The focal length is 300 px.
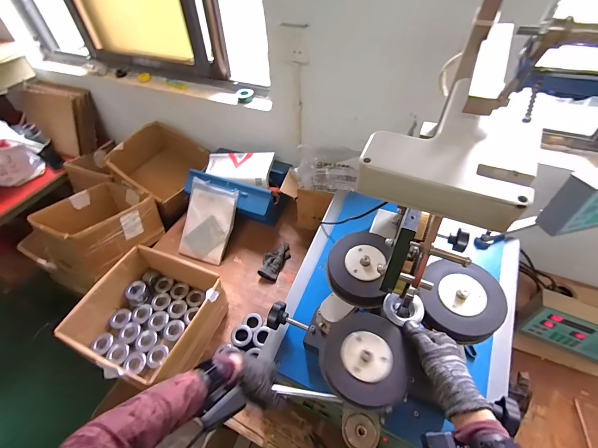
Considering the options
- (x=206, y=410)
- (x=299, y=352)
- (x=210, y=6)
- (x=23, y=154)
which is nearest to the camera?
(x=206, y=410)

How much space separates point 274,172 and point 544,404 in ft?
3.286

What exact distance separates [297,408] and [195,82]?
47.61 inches

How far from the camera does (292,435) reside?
0.738m

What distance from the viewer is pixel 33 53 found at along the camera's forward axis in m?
1.386

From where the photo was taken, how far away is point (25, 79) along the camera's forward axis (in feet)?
4.643

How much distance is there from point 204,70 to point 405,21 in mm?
761

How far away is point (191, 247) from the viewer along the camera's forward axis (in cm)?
106.4

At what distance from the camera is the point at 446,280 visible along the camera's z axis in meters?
0.525

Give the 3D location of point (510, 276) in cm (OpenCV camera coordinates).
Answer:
(50.9, 12.8, 75.9)

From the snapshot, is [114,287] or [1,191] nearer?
[114,287]

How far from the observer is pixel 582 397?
79.8 centimetres

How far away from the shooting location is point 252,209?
3.449 feet

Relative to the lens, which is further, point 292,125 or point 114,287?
point 292,125

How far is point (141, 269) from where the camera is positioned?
0.945 m

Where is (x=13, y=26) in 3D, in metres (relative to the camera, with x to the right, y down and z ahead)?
(-1.303, -0.902, 1.281)

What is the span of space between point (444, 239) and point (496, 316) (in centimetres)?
25.9

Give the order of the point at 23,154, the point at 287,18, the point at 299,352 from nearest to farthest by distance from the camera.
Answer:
the point at 299,352 → the point at 287,18 → the point at 23,154

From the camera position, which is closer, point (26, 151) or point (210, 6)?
point (210, 6)

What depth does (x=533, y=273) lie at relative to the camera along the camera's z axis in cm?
98.8

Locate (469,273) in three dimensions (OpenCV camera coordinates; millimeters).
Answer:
(285, 82, 523)

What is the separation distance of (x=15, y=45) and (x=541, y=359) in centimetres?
237.6

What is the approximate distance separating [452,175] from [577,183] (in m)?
0.668
